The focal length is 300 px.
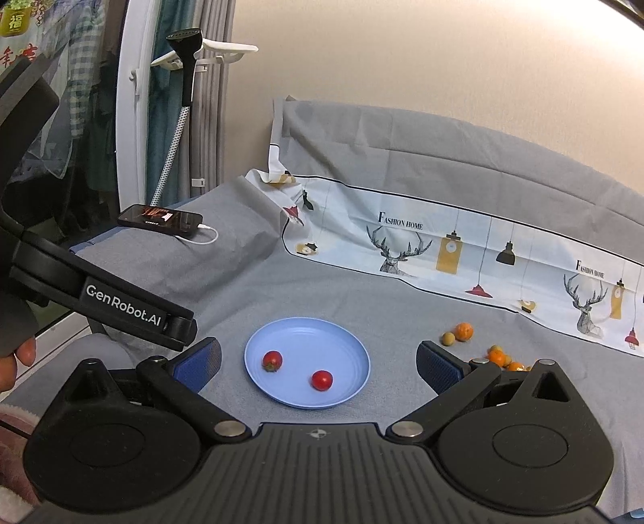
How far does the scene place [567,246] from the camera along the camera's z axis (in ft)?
2.029

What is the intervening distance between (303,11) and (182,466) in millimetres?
1232

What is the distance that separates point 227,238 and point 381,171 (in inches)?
17.82

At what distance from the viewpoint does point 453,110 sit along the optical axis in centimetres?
77.0

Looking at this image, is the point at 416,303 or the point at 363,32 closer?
the point at 416,303

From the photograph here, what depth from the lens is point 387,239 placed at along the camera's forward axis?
814 millimetres

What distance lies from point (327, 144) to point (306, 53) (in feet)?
1.386

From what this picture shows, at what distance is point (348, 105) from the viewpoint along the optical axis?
30.57 inches

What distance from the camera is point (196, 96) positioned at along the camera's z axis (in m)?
0.777

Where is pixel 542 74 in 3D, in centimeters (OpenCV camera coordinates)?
(70.3, -61.8, 59.7)

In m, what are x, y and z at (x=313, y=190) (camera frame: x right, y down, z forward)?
(-0.018, -0.225, 0.825)

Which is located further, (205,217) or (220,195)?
(220,195)

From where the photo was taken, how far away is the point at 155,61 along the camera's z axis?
28.25 inches

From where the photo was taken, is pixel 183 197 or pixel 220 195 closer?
pixel 220 195

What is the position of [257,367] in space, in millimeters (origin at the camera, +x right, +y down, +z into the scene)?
(-94, 146, 434)

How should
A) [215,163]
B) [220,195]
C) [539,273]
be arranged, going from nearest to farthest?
[220,195]
[539,273]
[215,163]

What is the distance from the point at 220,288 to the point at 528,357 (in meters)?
0.652

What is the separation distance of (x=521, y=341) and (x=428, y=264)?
33.7 cm

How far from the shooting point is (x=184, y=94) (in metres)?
0.732

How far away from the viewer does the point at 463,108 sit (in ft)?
2.478

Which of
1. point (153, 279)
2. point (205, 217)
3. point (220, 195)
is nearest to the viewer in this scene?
point (153, 279)

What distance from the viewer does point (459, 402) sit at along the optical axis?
66 mm

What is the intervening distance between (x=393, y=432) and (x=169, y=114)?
3.604ft
